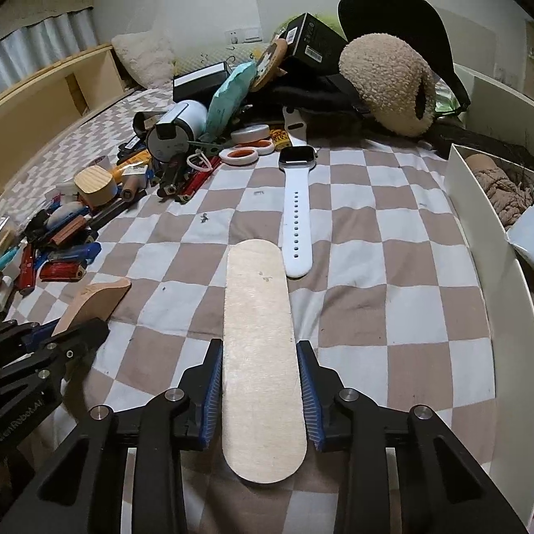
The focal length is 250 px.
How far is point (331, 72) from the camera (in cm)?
24.1
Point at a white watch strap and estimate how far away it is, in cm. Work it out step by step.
Position in the image: (295, 240)
Opposite edges: (283, 223), (310, 222)
Span in pixels = √((310 - 283)² + (223 - 222)²) = 27 px
Actual span ≈ 2.0 cm
Distance from the camera = focal length · actual span / span in pixels = 250 · 2.0 / 27 = 18.5 cm
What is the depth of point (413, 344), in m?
0.116
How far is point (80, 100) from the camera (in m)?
0.720
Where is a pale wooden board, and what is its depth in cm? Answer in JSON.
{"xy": [263, 431], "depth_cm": 8.7}
